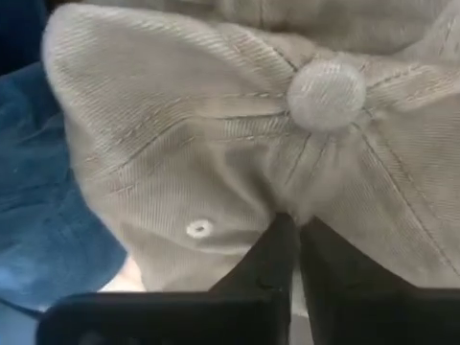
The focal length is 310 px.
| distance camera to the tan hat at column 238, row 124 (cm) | 9.3 |
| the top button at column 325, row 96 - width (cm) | 2.2 |
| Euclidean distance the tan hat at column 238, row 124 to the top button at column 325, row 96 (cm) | 2.7 |
